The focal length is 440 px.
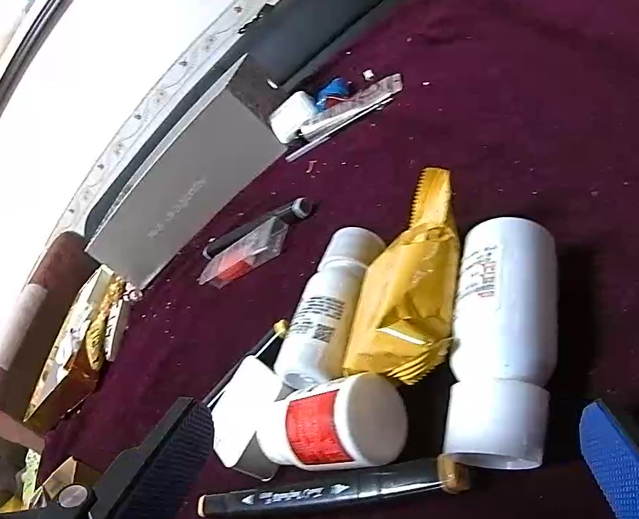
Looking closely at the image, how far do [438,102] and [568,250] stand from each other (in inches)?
7.03

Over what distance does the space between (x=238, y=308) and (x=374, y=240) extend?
0.479 feet

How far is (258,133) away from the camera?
0.432 meters

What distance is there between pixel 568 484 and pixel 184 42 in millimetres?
1733

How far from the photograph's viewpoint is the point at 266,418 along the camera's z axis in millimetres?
167

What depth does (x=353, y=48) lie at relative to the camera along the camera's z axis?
20.76 inches

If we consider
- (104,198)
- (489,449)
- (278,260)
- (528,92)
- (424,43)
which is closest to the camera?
(489,449)

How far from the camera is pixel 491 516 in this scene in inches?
4.24

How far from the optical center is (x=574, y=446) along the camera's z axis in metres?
0.102

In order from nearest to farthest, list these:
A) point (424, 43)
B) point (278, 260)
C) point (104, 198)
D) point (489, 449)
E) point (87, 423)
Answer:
point (489, 449), point (278, 260), point (424, 43), point (87, 423), point (104, 198)

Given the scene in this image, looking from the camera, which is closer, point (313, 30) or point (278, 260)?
point (278, 260)

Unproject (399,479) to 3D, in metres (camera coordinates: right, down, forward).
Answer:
(0.024, 0.070, 0.126)

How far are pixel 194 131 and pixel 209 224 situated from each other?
11.0 centimetres

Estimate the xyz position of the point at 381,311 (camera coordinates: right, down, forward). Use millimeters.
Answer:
(20, 17, 139)

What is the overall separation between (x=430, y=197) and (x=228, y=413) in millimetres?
137

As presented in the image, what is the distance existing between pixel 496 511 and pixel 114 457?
0.354 m

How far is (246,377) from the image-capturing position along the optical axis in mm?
209

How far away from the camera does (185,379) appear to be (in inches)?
12.35

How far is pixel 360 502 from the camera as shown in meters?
0.134

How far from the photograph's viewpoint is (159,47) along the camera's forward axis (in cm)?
146.2

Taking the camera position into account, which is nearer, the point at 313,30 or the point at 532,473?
the point at 532,473

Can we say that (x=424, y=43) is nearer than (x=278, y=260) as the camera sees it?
No

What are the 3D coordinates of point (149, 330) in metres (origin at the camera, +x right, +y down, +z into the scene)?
(-0.186, 0.074, 0.447)
